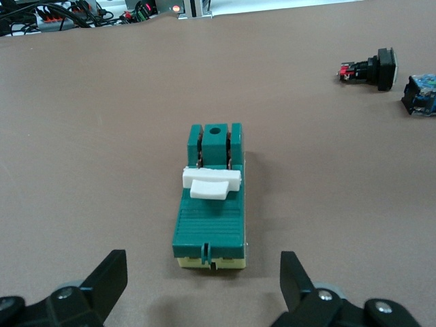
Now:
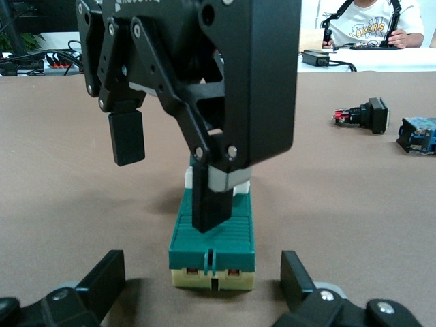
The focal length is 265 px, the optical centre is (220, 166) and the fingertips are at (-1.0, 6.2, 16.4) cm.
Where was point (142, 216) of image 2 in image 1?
[151, 201]
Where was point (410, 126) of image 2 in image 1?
[415, 87]
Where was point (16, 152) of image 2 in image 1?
[31, 136]
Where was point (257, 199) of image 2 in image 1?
[252, 177]
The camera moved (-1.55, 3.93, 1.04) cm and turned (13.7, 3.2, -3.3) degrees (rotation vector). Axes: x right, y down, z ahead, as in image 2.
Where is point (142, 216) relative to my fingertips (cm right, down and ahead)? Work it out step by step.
In image 1: (151, 201)
Lens distortion: small
With the camera's turn undone = (151, 201) rotated by (-13.7, -3.2, 3.3) degrees = (126, 265)
Shift in y = 265 - 216 = 49 px
Pixels from centre = 265 - 166 = 99 px
Depth = (focal length * move down - pixels from centre * move ahead) / shift = (265 * 3.93 - 99 * 1.04) / 49 = (1041.45 - 102.96) / 49 = 938.49 / 49 = 19.2 cm
Right of the camera = (x - centre x) * depth / focal length = (142 - 220) * 19.2 / 265 = -5.7 cm
Down from the camera = (y - centre y) * depth / focal length = (216 - 166) * 19.2 / 265 = 3.6 cm
Offset = (right, down, depth) - fingertips = (-5.7, 3.6, 19.2) - (-1.0, 6.2, 16.4) = (-4.7, -2.6, 2.8) cm
Between the fingers? no
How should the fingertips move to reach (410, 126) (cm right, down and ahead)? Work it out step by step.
In image 1: (415, 87)
Lens distortion: small
With the camera's turn undone = (415, 87) rotated by (-13.7, -3.2, 3.3) degrees = (389, 164)
Shift in y = 164 - 126 = 38 px
Pixels from centre = 164 - 166 = -2 px
Depth = (focal length * move down - pixels from centre * move ahead) / shift = (265 * 3.93 - (-2) * 1.04) / 38 = (1041.45 - (-2.08)) / 38 = 1043.53 / 38 = 27.5 cm
Right of the camera: about 20.0 cm
Down from the camera: about -4.2 cm
Offset = (right, down, depth) - fingertips = (20.0, -4.2, 27.5) - (-1.0, 6.2, 16.4) = (21.0, -10.4, 11.1) cm
Between the fingers? no
